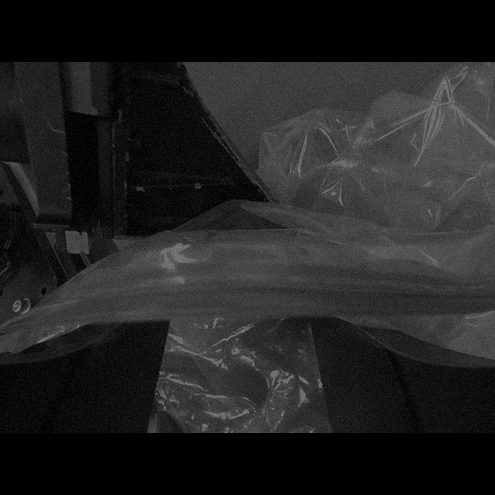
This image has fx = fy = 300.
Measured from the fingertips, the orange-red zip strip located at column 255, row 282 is 6.3 centimeters away.
